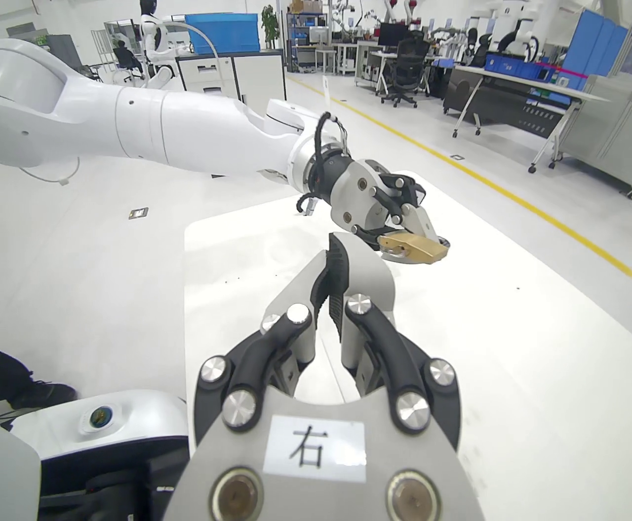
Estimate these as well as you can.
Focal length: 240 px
In this photo, of the lock near 416,248 and the spot at 194,188, the one closer to the camera is the lock near 416,248.
The estimated depth of the spot at 239,53 from the camera is 1.70 meters.
From where the picture was taken, the spot at 424,173 is about 2.26 meters away.
From the viewpoint of this photo, the spot at 110,268 is 1.37 meters away.
Looking at the spot at 573,113 and the spot at 486,428, the camera sits closer to the spot at 486,428.
The z-distance from the camera to the spot at 515,422 is 0.24 meters.
